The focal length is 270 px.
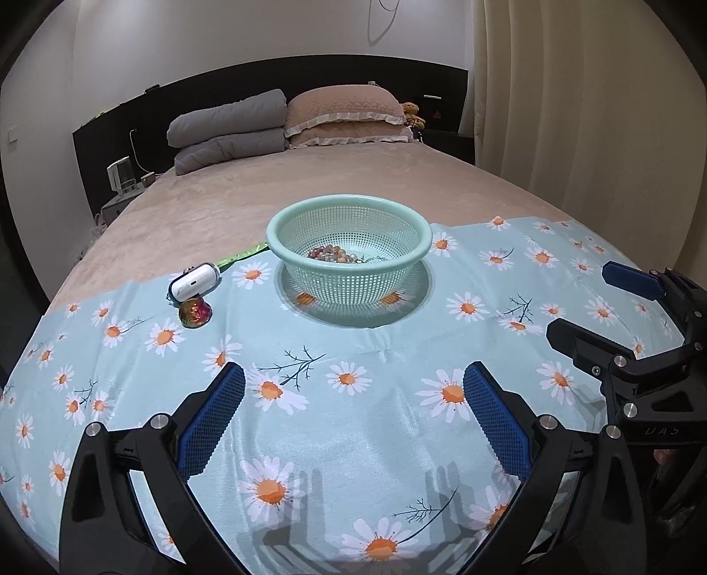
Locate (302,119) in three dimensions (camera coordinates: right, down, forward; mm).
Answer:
(-262, -878, 1208)

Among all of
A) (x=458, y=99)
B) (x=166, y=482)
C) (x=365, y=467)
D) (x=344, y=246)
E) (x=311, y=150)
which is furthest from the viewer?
(x=458, y=99)

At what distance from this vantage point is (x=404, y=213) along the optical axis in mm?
386

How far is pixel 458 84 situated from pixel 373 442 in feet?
7.451

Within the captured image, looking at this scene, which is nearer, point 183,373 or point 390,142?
point 183,373

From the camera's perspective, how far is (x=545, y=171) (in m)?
1.088

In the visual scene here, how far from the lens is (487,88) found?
1.200 metres

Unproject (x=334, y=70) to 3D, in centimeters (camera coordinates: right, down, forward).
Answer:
(-11.9, -139.5, 133.4)

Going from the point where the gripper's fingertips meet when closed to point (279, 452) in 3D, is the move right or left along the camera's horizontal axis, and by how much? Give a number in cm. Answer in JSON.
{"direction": "left", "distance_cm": 6.1}

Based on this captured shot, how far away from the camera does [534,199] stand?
2.332 ft

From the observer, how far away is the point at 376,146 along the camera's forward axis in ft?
3.994

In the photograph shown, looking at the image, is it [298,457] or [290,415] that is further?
[290,415]

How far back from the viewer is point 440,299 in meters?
0.343

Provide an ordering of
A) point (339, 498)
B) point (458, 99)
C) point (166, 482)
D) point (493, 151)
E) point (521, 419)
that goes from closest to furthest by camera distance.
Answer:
point (166, 482)
point (521, 419)
point (339, 498)
point (493, 151)
point (458, 99)

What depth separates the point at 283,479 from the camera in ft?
0.567

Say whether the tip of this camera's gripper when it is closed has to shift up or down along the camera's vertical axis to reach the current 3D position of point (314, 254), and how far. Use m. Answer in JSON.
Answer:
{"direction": "up", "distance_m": 0.084}

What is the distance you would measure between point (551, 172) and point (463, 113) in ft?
3.087

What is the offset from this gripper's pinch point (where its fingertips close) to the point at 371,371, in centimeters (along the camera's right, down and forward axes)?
(1.8, 4.8, 13.1)

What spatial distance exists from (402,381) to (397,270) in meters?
0.112

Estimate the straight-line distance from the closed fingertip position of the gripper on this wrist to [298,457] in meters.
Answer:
0.127

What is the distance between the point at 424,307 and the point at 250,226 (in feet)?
1.228

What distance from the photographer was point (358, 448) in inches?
7.78

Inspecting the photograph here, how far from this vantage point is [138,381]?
0.227m

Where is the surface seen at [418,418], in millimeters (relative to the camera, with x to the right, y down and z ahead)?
(58, 116, 218)

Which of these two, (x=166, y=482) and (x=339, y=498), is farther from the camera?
(x=339, y=498)

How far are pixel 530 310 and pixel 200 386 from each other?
42.4 centimetres

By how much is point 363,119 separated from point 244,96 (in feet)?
2.597
